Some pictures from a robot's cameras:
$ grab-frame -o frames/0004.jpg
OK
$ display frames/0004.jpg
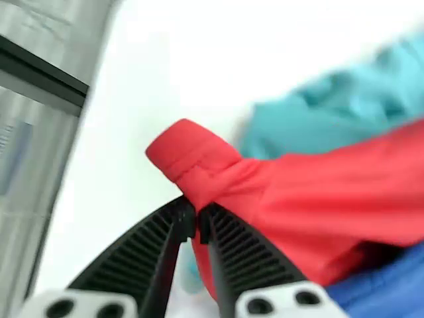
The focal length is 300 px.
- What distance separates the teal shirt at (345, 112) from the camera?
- 0.250 meters
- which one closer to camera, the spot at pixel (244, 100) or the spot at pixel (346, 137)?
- the spot at pixel (346, 137)
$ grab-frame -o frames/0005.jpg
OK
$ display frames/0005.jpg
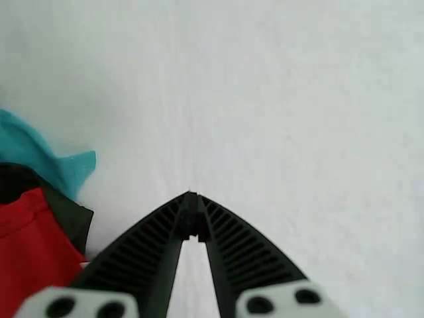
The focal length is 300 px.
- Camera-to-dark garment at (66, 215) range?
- 0.219 meters
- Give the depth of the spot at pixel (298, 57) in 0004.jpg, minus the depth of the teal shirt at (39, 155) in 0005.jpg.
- 0.104 meters
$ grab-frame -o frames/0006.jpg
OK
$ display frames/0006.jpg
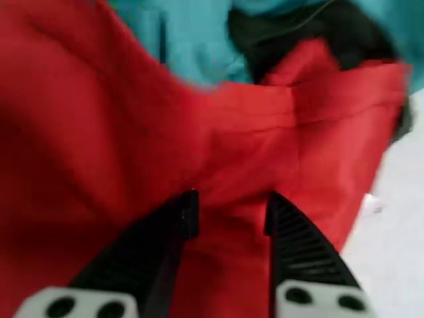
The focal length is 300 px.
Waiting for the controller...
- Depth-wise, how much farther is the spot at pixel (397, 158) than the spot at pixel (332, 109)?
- 0.022 meters
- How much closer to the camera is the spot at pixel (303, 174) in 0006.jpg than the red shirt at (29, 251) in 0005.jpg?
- 0.069 meters
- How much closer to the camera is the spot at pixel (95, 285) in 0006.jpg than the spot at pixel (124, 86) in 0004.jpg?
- 0.325 meters
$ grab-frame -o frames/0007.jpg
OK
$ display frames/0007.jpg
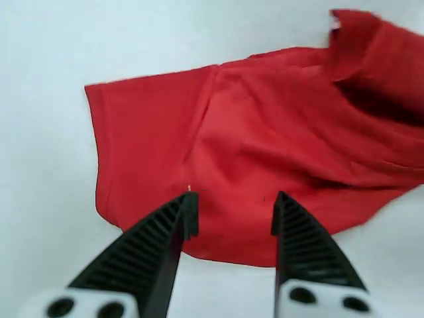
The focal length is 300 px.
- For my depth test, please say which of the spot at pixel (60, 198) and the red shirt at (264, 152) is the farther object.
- the spot at pixel (60, 198)
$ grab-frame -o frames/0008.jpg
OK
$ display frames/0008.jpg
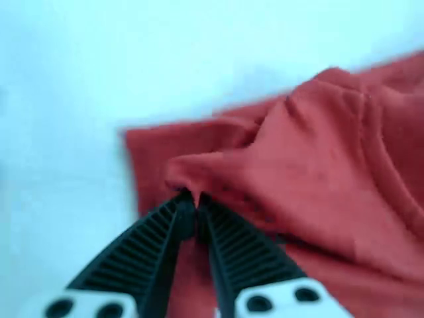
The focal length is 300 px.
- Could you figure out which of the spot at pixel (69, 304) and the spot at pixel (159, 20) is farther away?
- the spot at pixel (159, 20)
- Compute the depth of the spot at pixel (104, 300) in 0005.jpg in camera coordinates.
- 0.072 meters
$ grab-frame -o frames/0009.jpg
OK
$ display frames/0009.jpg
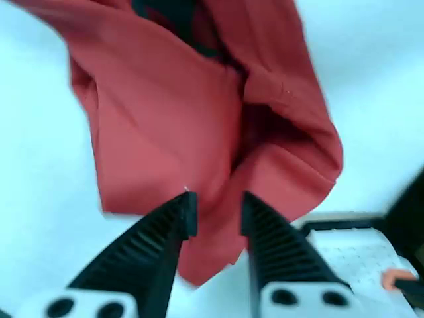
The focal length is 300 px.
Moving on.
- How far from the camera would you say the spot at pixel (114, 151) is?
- 0.203 meters
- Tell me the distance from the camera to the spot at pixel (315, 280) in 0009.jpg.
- 0.082 meters
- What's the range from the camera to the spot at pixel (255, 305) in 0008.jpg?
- 0.075 meters
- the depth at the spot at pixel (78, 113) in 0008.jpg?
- 0.170 meters
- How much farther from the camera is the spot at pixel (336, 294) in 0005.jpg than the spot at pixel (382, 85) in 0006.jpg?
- 0.091 meters
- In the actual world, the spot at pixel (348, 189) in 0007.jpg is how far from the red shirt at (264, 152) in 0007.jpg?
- 0.068 meters
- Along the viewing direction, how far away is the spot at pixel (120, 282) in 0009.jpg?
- 0.083 meters
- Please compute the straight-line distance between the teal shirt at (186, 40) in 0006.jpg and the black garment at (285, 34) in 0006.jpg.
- 0.045 meters
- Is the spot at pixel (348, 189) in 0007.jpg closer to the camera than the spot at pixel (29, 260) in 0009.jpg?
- yes
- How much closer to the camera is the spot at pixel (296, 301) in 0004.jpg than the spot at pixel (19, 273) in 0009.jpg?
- 0.192 meters
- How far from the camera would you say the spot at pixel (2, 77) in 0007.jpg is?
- 0.260 meters
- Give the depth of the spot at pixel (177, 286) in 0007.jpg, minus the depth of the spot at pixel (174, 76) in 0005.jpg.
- 0.049 meters
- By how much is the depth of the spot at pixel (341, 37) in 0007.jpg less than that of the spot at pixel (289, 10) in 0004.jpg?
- 0.132 meters
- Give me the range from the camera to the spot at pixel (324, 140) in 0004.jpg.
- 0.253 meters
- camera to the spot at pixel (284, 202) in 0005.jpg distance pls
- 0.217 meters
